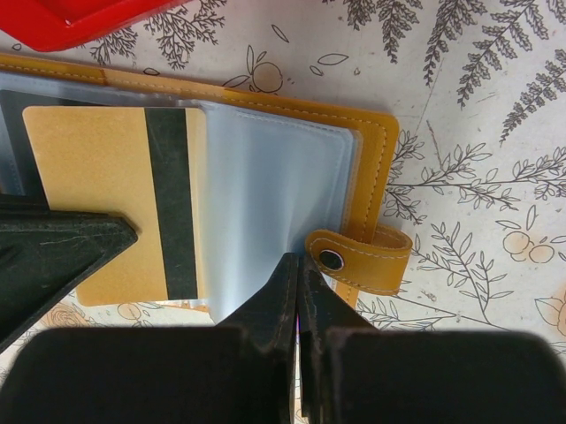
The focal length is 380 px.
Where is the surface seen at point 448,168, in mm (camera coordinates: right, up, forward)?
(56, 15, 127)

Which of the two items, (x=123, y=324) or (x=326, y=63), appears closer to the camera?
(x=326, y=63)

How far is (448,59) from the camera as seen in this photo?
0.367 ft

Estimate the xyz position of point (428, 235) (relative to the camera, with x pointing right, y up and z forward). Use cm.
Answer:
(5.4, -0.9, 13.9)

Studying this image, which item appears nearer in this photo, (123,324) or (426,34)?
(426,34)

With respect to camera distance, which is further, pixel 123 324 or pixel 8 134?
pixel 123 324

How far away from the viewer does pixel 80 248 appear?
139 millimetres

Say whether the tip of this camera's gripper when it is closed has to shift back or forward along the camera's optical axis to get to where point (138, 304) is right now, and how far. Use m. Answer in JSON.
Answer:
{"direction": "forward", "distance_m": 0.039}

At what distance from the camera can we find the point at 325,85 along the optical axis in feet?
0.403

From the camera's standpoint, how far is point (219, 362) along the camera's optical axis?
0.032 metres

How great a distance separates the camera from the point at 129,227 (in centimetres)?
14.4

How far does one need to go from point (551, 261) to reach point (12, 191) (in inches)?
8.12

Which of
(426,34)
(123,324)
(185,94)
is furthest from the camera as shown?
(123,324)

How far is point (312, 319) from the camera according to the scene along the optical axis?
0.273 feet

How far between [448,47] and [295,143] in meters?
0.054

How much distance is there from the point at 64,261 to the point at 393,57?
0.431 feet

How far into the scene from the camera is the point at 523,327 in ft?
0.490

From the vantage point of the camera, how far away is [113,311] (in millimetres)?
194

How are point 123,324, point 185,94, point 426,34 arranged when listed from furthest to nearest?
point 123,324
point 185,94
point 426,34

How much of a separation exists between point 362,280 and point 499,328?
2.69 inches

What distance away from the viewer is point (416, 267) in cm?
14.7

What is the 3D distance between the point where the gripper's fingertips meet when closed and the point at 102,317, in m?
0.115

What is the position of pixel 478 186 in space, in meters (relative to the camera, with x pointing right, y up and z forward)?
(0.067, 0.009, 0.127)

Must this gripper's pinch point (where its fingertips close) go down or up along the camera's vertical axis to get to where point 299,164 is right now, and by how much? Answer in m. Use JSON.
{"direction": "up", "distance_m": 0.036}

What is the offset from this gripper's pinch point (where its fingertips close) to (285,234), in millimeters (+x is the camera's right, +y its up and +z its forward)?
(-5, 12, -6)

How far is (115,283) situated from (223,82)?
0.090 meters

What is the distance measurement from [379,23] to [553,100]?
57 mm
